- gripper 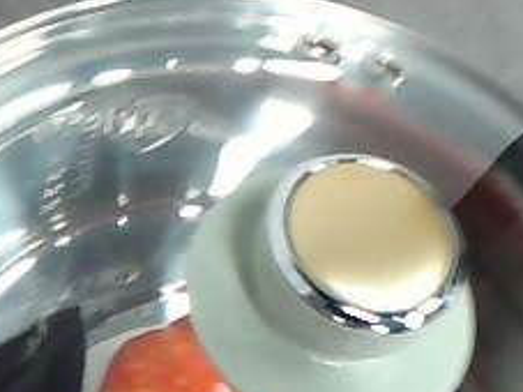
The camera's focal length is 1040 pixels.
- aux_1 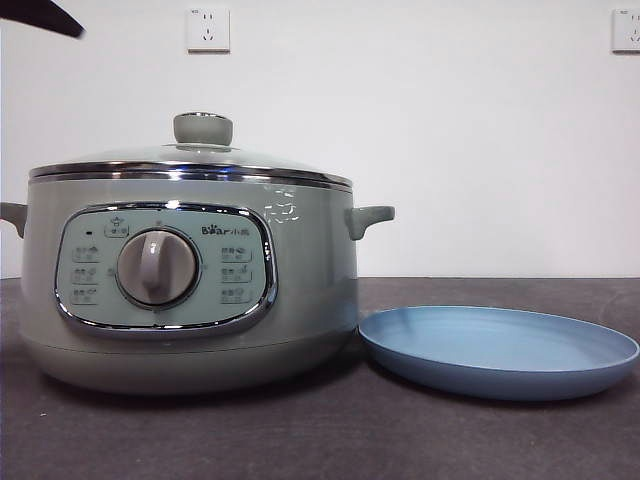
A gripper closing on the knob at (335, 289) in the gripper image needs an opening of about 0.043 metres.
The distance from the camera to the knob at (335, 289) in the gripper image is 0.216 metres.
